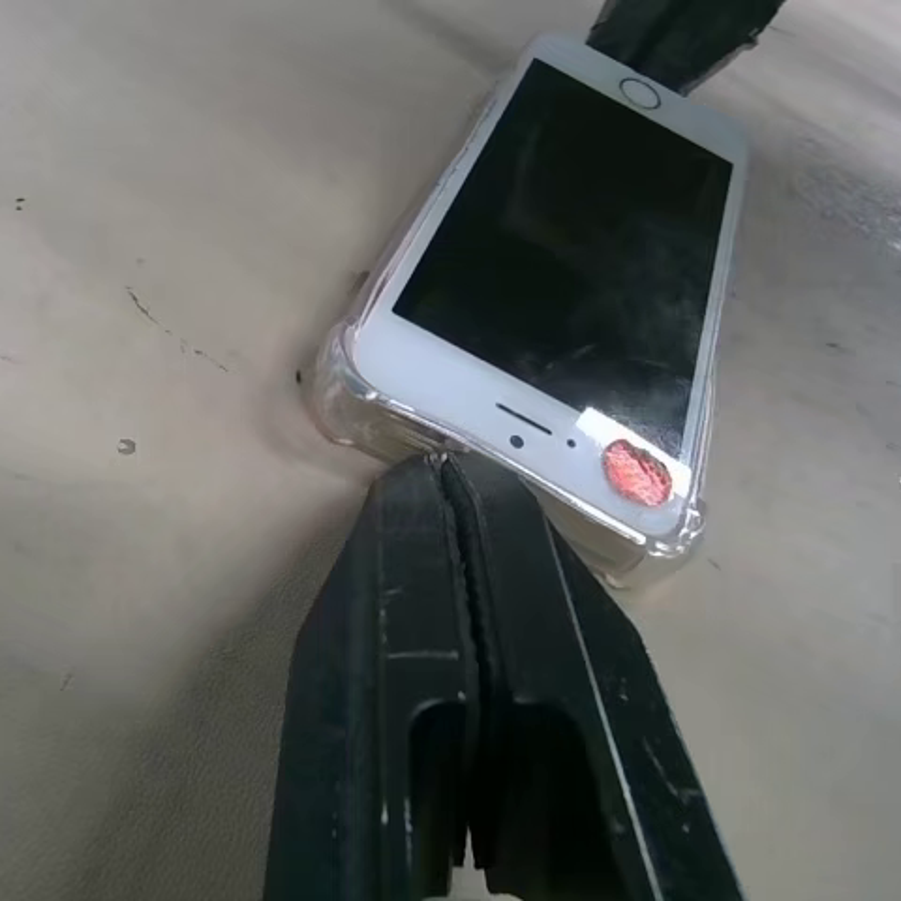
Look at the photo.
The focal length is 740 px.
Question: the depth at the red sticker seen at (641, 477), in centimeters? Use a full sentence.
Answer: Relative to the camera, the red sticker seen at (641, 477) sits at a depth of 10.8 cm.

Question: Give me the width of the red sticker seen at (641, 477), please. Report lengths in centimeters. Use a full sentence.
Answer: A grasp on the red sticker seen at (641, 477) requires a jaw opening of about 1.1 cm.

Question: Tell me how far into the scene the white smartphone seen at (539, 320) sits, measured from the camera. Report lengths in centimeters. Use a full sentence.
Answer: The camera sees the white smartphone seen at (539, 320) at a depth of 11.7 cm.

